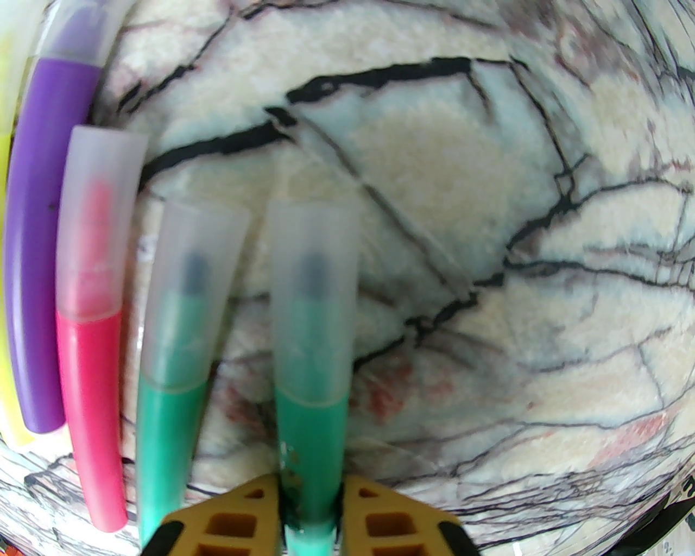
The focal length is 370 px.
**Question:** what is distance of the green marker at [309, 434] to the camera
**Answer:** about 0.069 metres

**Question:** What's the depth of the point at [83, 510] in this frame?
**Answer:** about 0.108 metres

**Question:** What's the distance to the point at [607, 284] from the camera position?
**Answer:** about 0.071 metres

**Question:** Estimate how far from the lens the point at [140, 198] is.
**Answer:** about 0.065 metres

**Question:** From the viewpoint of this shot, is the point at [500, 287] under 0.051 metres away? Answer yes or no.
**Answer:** no

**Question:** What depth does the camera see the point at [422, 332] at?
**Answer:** about 0.075 metres

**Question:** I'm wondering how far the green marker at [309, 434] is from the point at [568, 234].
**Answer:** about 0.072 metres

